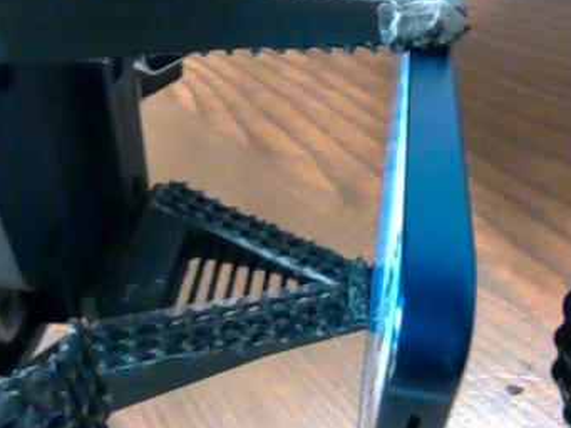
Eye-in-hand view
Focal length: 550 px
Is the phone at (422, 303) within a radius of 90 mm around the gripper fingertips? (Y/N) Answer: Y
